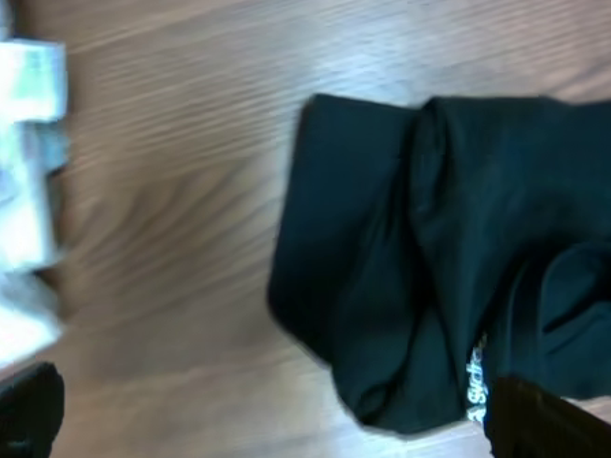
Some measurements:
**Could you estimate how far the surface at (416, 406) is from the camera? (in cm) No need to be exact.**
around 25 cm

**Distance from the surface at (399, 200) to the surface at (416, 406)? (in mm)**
around 117 mm

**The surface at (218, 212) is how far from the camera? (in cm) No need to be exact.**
around 28 cm

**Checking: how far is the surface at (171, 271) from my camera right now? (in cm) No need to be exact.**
around 29 cm

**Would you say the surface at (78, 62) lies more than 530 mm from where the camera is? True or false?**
false

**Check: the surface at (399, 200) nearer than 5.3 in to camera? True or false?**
false

